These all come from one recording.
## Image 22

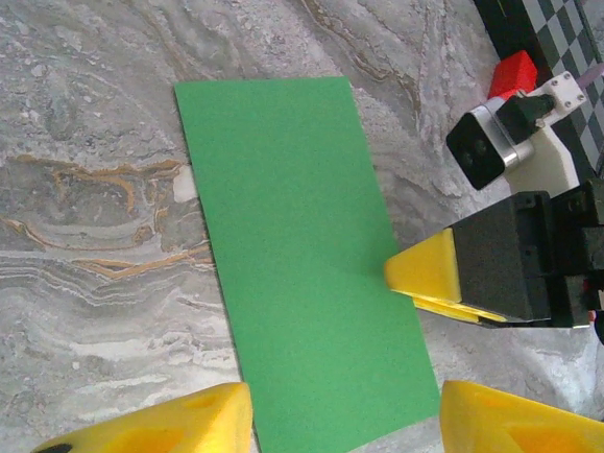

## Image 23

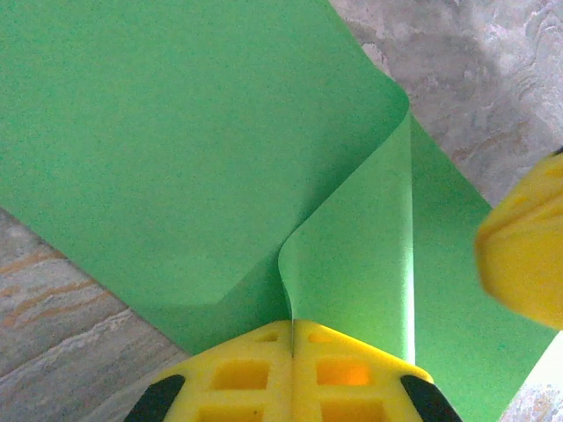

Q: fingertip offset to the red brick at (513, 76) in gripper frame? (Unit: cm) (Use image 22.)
Right: 16.1 cm; up: 5.5 cm; forward: 35.4 cm

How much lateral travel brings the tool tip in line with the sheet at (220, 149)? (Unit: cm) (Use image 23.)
Left: 1.8 cm

